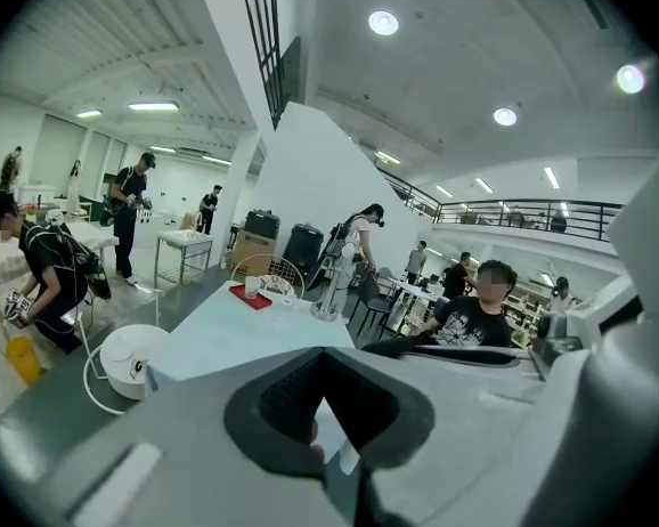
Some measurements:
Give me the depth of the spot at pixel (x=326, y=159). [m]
approx. 3.20 m
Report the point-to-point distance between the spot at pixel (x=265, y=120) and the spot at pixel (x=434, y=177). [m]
approx. 5.21 m
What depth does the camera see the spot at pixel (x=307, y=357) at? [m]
approx. 0.09 m
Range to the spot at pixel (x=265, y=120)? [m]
approx. 2.24 m
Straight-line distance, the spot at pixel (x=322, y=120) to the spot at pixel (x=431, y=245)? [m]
approx. 4.87 m
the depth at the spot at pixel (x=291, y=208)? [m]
approx. 3.22 m
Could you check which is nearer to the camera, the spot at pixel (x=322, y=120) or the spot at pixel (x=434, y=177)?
the spot at pixel (x=322, y=120)
